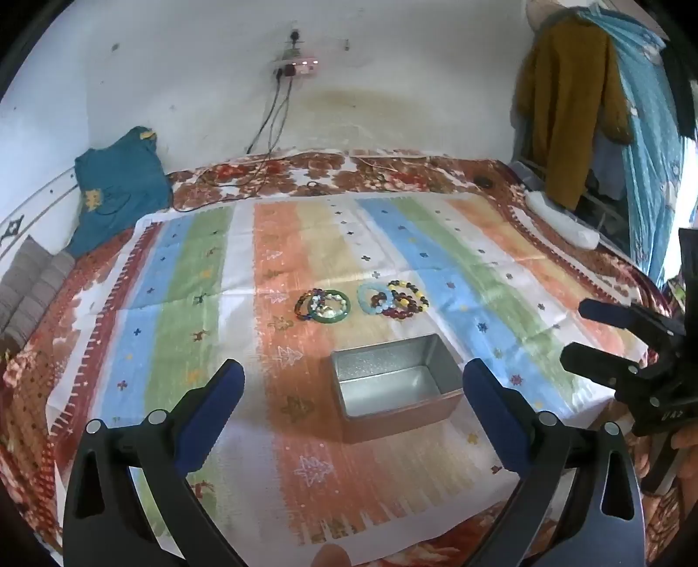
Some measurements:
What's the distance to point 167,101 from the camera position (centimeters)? Its depth is about 68.6 cm.
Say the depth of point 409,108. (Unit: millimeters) Point 409,108 sits about 976 mm away.
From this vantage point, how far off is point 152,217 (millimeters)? It's 658 mm away.
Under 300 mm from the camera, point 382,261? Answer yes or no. No.
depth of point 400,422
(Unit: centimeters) That's 26.8 cm.
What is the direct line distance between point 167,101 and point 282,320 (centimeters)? Roughly 106.5 cm in a straight line.
